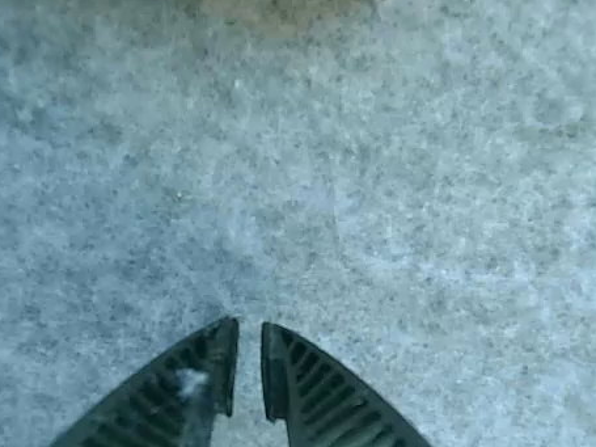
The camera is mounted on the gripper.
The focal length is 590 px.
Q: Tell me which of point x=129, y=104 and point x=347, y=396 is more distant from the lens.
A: point x=129, y=104
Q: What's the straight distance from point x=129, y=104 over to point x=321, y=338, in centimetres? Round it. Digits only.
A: 7
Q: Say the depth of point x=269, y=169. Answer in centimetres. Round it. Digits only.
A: 14
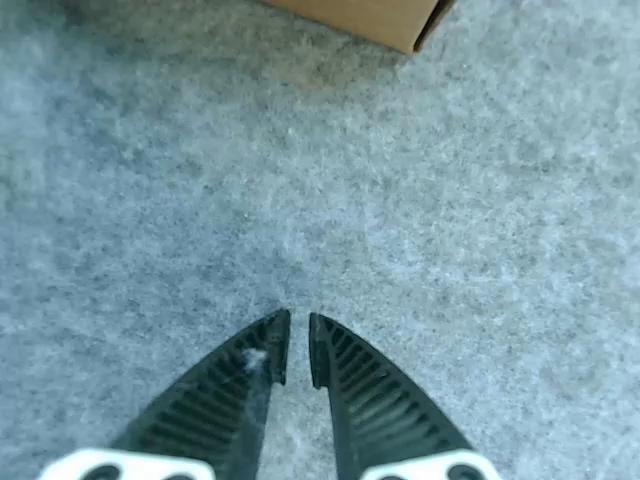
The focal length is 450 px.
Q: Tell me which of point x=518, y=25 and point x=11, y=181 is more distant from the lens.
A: point x=518, y=25
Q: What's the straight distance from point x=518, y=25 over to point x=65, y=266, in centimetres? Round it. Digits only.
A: 16
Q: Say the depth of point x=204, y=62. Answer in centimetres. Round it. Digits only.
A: 14
